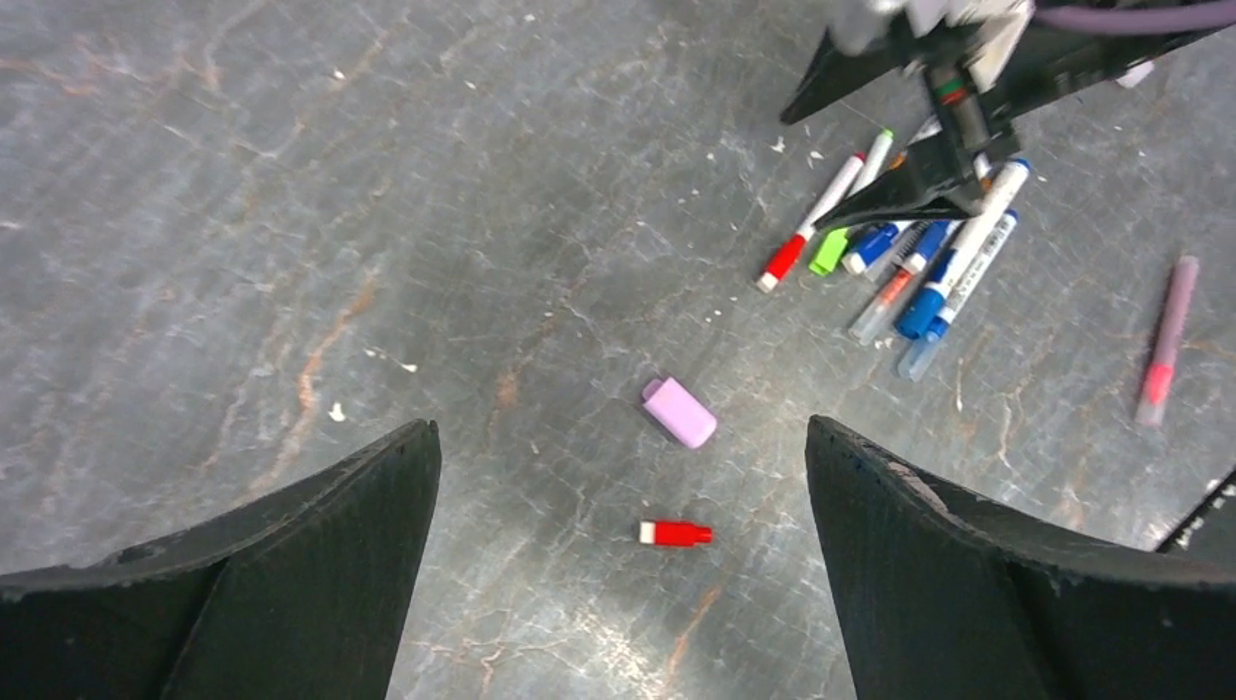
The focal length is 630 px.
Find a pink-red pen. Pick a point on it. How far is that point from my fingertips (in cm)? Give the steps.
Where the fingertips would meet: pixel (619, 430), depth ≈ 14.9 cm
Pink-red pen: pixel (1165, 341), depth ≈ 40.6 cm
Ahead = object depth − fingertip depth = 40.6 − 14.9 = 25.7 cm
Right of the fingertips ≈ 35.2 cm
Down from the fingertips ≈ -2.5 cm
Distance = √(ahead² + right² + down²) = √(25.7² + 35.2² + (-2.5)²) = 43.7 cm
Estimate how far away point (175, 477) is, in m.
0.34
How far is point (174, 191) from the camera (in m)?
0.36
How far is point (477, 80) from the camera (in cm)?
39.0
